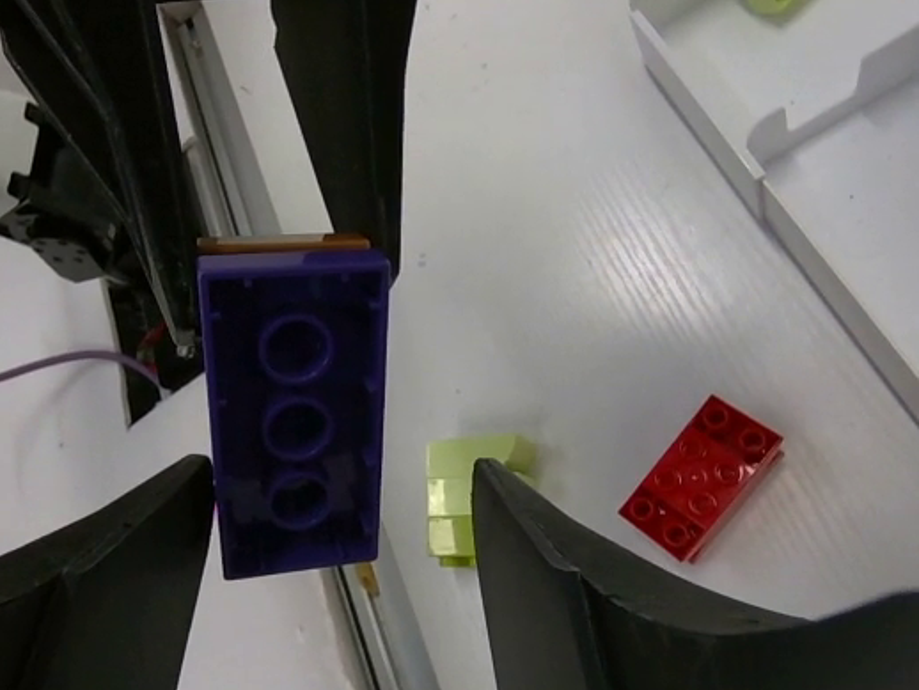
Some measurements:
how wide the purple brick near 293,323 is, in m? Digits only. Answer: 0.031
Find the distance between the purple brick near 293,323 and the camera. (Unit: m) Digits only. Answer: 0.120
